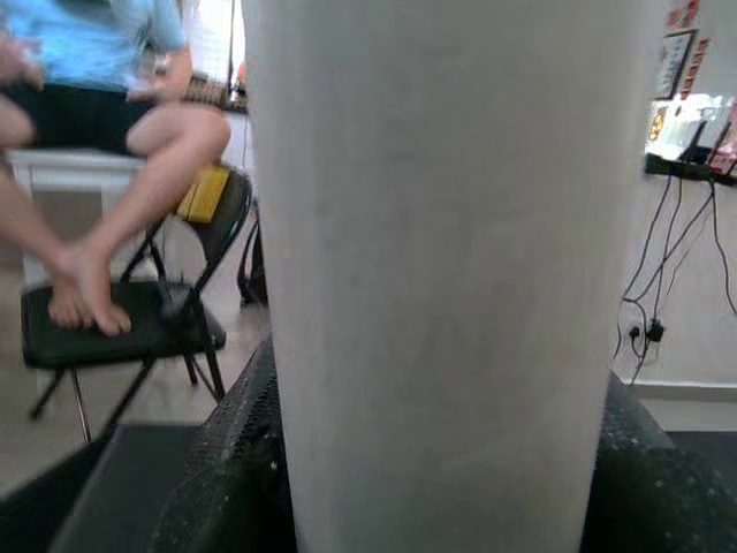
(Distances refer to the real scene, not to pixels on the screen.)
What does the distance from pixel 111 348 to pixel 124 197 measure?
339 mm

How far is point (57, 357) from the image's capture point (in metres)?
0.902

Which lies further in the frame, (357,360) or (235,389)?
(235,389)

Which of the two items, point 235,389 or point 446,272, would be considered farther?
point 235,389

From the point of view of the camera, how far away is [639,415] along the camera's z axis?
0.220 feet

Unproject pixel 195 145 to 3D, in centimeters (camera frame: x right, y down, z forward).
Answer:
(-39.0, -28.7, 106.7)

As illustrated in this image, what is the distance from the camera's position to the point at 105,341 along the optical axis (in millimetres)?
962

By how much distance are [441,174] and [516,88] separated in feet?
0.034

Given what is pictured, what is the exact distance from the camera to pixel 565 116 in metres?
0.046

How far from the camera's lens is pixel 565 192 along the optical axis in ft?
0.159

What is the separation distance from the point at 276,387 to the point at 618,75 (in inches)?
2.33

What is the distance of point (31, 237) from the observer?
39.18 inches

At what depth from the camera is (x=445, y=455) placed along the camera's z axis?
0.053 metres

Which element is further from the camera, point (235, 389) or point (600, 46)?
point (235, 389)

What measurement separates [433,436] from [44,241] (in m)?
1.187

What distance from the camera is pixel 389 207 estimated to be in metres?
0.048

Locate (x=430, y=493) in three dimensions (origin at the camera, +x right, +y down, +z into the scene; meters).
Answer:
(0.008, 0.026, 0.054)

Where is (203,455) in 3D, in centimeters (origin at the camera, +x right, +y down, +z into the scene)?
(-2.1, 2.4, 6.2)

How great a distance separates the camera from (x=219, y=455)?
0.061 metres

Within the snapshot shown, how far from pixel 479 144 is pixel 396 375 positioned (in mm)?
26

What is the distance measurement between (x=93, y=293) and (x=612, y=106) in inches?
44.51
